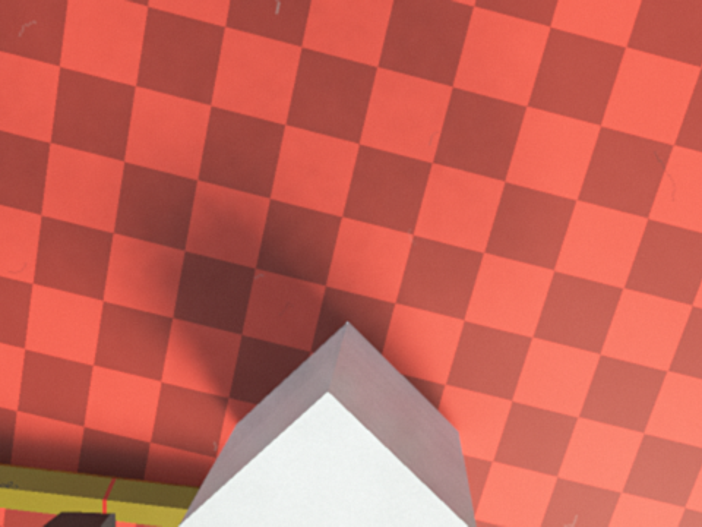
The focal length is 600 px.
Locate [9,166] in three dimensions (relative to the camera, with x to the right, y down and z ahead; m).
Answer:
(-0.079, -0.022, 0.144)

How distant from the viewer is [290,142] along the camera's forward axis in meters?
0.137

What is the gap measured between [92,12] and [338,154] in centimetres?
6.1

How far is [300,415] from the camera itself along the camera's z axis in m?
0.109

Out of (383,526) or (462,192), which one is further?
(462,192)

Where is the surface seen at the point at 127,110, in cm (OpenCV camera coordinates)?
(-5.0, -3.4, 13.8)

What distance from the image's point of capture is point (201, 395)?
15.2 cm

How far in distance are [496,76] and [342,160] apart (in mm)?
39

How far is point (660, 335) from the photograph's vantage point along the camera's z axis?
0.456 feet

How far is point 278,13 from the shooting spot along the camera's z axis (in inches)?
5.16

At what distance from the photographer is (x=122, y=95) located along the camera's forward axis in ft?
0.452

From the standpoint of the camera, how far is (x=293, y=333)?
147 mm

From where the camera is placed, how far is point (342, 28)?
0.428 ft

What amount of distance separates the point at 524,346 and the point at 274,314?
61mm

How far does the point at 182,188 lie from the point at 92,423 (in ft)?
0.215

